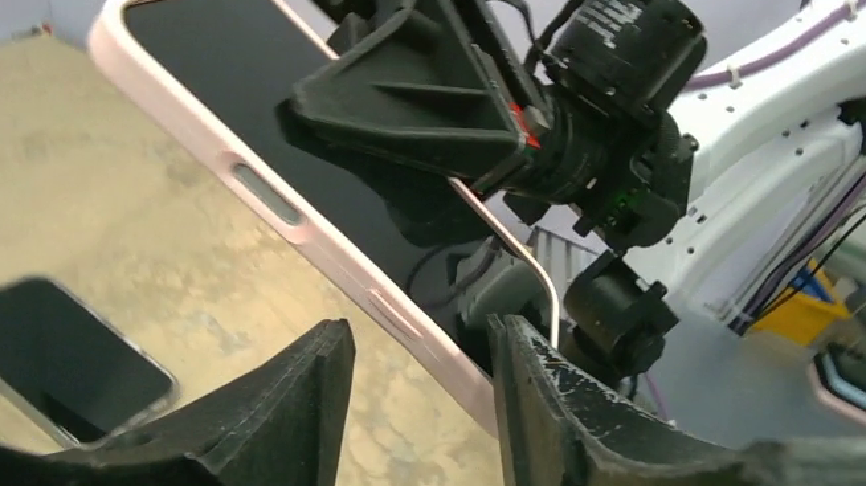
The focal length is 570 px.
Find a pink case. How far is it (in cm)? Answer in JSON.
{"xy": [130, 69], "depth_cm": 11.7}
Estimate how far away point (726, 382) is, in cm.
67.0
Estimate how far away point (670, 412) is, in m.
0.589
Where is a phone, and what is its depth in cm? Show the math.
Pixel: (72, 371)
Edges: (16, 402), (94, 312)
Apparent span = √((94 - 16)² + (402 - 312)²) = 119 px
Actual span ≈ 7.7 cm
Distance from the camera = focal length · actual span / apparent span = 570 · 7.7 / 119 = 36.9 cm
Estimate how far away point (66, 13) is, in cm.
76.1
